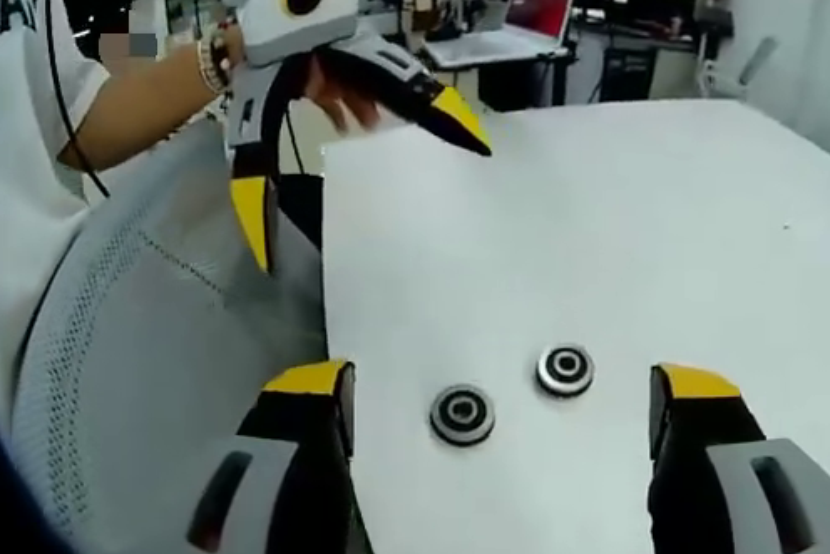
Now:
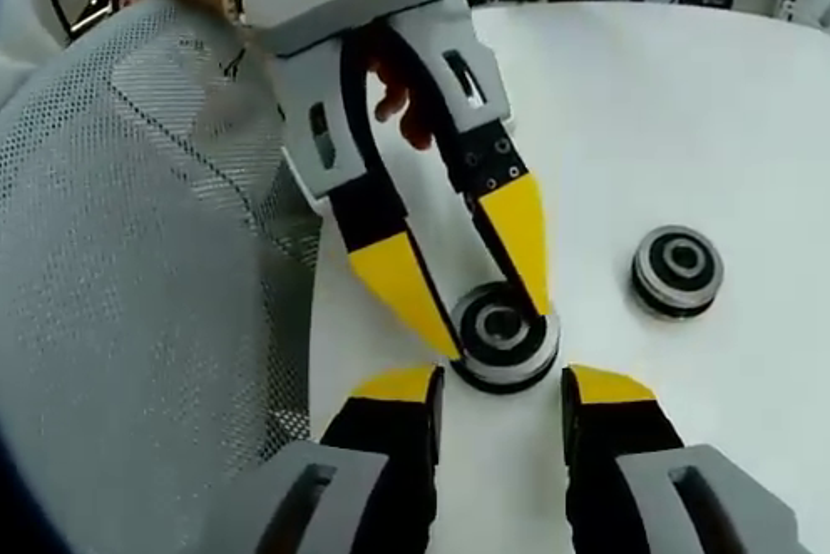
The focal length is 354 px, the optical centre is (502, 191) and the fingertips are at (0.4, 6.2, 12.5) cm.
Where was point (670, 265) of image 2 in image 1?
[557, 369]
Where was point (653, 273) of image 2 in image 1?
[546, 373]
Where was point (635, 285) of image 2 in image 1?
[536, 378]
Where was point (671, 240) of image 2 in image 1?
[559, 351]
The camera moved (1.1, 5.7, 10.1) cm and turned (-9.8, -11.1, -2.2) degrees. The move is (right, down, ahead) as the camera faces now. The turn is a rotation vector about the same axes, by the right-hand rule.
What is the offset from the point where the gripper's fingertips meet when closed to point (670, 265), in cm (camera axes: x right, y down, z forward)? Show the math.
Match in image 1: (557, 369)
Lens distortion: too large to triangulate
Depth by eye ≈ 13.3 cm
Right of the camera ≈ 6.9 cm
Down from the camera ≈ 3.0 cm
Offset = (right, down, depth) − fingertips = (6.9, 3.0, 13.3) − (0.4, 6.2, 12.5) = (6.5, -3.2, 0.8) cm
Between the fingers? no
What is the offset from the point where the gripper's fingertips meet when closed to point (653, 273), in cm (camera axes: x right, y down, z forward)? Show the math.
Match in image 1: (546, 373)
Lens distortion: too large to triangulate
Depth by eye ≈ 13.4 cm
Right of the camera ≈ 6.2 cm
Down from the camera ≈ 3.4 cm
Offset = (right, down, depth) − fingertips = (6.2, 3.4, 13.4) − (0.4, 6.2, 12.5) = (5.8, -2.8, 0.9) cm
Between the fingers? no
